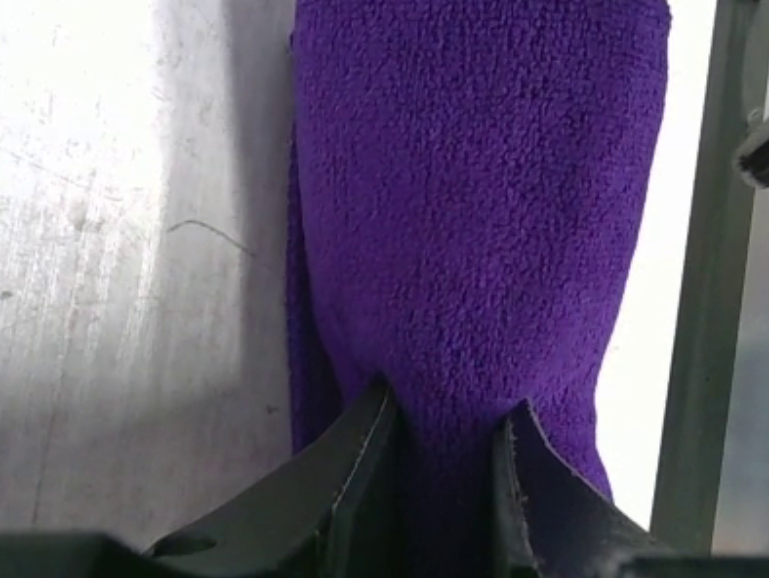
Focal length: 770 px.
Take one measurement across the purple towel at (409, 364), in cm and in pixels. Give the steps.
True span: about 6.0 cm
Opposite edges: (291, 362), (597, 368)
Apparent span = sqrt((597 - 291)^2 + (368 - 362)^2) = 306 px
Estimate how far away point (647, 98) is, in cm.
13.2
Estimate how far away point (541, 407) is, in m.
0.133
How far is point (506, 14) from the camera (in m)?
0.117
